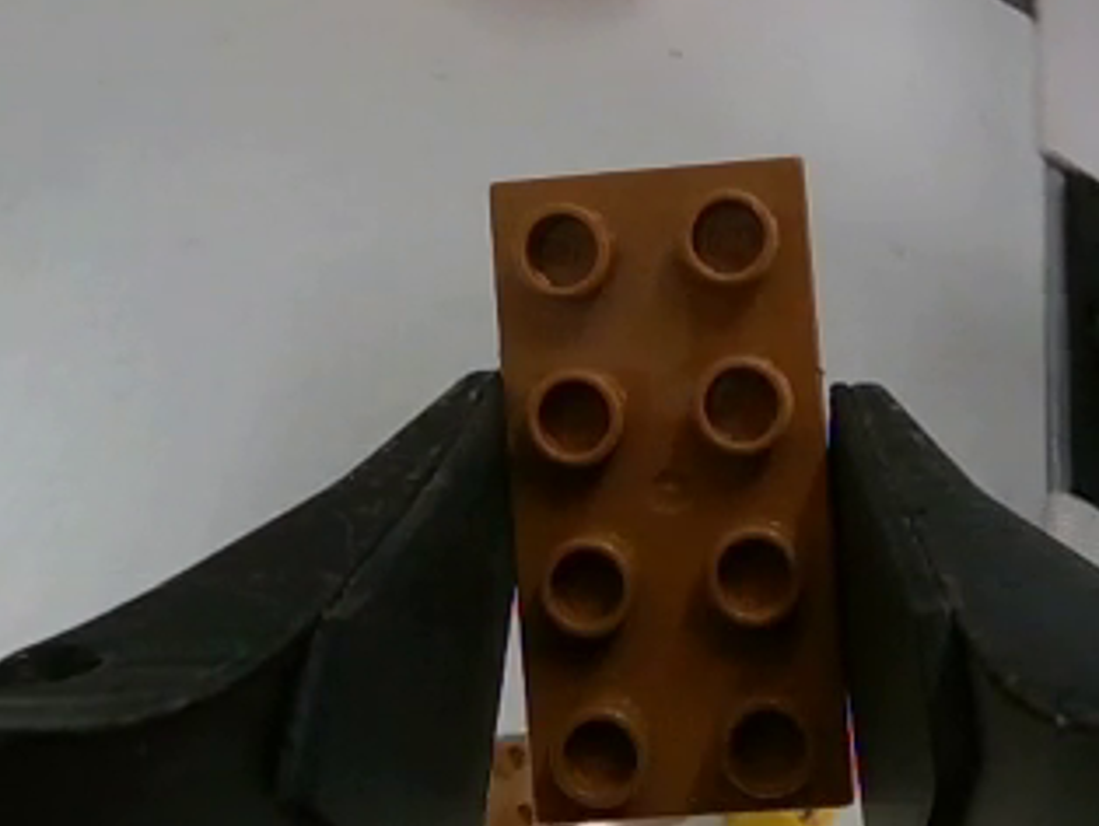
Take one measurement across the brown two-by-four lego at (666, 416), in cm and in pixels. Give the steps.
True size ≈ 6.6 cm
Edges: (650, 170), (692, 813)
Size in pixels = √((692 - 650)² + (813 - 170)²) = 644 px
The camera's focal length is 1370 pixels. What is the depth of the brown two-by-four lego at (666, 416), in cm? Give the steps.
Distance from the camera = focal length · true size / size in pixels = 1370 · 6.6 / 644 = 14.0 cm
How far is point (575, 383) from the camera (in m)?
0.140
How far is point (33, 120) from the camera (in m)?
0.430
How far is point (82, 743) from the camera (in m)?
0.049
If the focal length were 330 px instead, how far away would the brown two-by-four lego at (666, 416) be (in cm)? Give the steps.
Distance from the camera = focal length · true size / size in pixels = 330 · 6.6 / 644 = 3.4 cm
